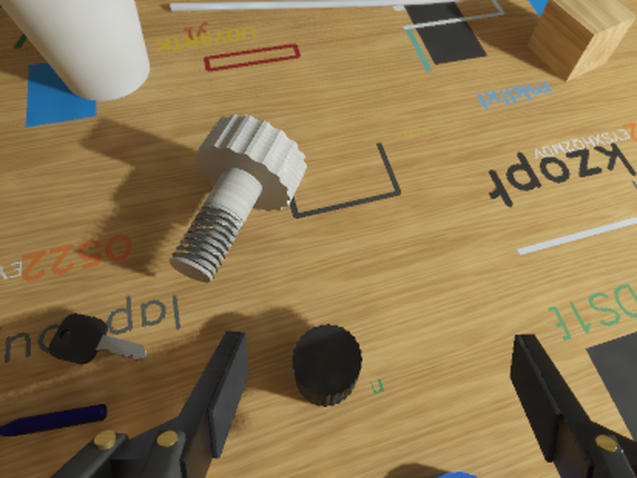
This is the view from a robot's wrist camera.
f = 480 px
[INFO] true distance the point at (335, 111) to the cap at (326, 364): 15 centimeters
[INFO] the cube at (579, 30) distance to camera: 26 centimeters
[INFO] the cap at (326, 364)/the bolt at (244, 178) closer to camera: the cap
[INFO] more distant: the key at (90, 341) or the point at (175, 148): the point at (175, 148)
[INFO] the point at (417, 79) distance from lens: 29 centimeters
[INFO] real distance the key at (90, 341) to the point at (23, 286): 4 centimeters
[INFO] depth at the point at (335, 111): 27 centimeters
